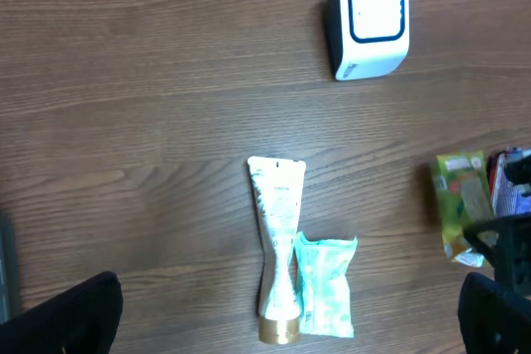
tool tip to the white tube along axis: 281 mm.
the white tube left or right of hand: Left.
